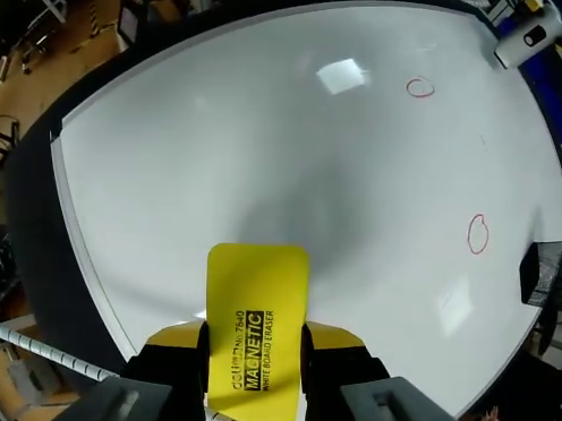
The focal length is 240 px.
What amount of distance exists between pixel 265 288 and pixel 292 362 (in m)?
0.038

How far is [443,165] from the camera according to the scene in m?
0.197

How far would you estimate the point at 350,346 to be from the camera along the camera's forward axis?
0.078 metres

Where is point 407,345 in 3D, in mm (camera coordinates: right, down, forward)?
(122, 122, 174)

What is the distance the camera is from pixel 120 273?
159mm

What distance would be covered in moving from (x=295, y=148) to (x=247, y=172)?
0.042 meters

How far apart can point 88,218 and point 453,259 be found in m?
0.345

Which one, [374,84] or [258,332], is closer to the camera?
[258,332]

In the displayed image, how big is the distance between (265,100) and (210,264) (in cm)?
14.8

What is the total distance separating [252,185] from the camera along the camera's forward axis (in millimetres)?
177

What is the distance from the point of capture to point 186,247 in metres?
0.168

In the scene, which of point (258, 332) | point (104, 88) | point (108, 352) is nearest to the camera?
point (258, 332)

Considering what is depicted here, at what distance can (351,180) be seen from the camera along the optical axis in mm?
185

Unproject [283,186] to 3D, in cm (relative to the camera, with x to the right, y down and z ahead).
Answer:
(0.2, -1.8, 17.9)

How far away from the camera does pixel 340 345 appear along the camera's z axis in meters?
0.079

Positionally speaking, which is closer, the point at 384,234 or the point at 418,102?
the point at 384,234

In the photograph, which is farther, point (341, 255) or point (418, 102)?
point (418, 102)

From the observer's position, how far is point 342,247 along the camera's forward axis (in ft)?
0.585

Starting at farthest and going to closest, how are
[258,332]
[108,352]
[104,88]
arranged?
[104,88] → [108,352] → [258,332]

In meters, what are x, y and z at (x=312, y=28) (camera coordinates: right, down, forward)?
(0.040, -0.198, 0.204)

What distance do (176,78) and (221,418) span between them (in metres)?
0.257

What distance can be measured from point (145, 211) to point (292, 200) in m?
0.116

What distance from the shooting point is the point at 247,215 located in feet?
0.573
